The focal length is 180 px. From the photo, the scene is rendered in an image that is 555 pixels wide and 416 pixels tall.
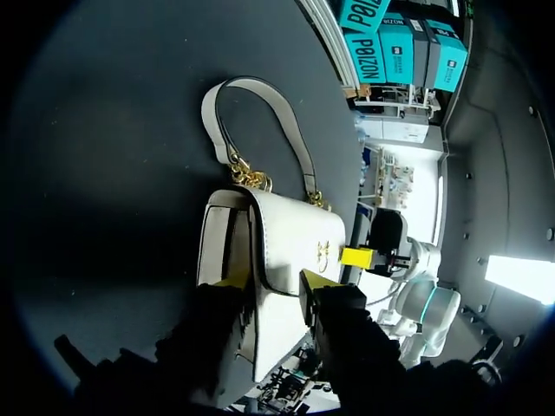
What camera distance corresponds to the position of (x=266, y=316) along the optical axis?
104 millimetres

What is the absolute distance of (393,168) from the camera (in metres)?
4.508

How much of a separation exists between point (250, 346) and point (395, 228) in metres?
0.286

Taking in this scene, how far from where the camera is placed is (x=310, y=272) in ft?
0.352

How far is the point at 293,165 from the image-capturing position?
0.733 ft

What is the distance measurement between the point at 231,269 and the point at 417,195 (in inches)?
225.81

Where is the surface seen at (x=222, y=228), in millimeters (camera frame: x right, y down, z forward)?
(-36, 14, 116)

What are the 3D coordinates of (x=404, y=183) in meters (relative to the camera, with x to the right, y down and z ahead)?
(3.669, -0.664, 4.344)

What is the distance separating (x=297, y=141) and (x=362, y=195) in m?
4.926

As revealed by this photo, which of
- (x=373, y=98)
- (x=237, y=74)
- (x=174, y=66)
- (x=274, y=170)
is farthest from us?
(x=373, y=98)

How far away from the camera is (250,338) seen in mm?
96

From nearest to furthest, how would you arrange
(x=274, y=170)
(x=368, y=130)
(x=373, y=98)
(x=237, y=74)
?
(x=237, y=74)
(x=274, y=170)
(x=373, y=98)
(x=368, y=130)

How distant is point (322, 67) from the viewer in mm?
273

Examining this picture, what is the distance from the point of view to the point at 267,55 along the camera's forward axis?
147 mm

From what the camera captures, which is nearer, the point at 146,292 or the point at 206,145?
the point at 146,292

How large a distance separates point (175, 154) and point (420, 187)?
5838 mm

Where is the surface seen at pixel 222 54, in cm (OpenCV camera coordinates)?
(-4.4, -12.2, 10.4)

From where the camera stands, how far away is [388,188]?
14.838ft

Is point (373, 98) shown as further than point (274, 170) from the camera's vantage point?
Yes

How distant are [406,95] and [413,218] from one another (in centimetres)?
329.1

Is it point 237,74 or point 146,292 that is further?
point 237,74

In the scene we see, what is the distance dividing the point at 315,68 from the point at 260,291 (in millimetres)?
332

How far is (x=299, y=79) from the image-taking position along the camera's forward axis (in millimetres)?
208
